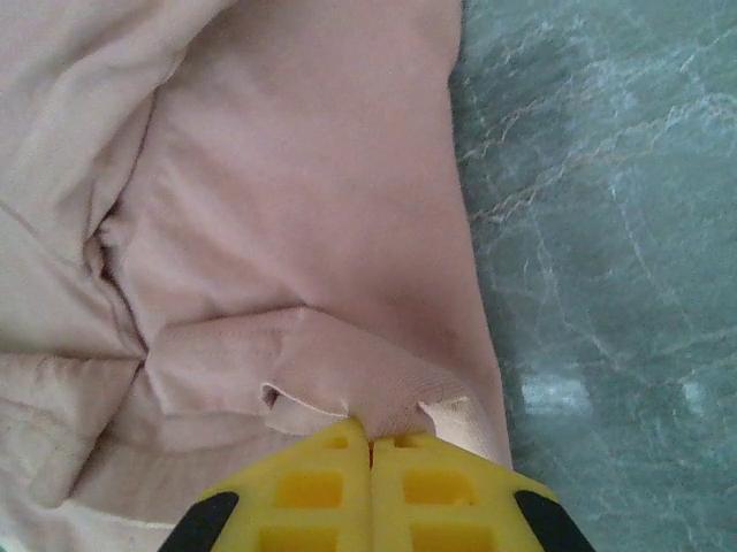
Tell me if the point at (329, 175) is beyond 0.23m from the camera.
no

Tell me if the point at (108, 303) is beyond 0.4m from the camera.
no

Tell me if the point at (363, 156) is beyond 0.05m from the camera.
yes

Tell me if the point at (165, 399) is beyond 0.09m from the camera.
yes

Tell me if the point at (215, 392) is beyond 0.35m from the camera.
no

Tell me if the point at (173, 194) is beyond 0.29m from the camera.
no

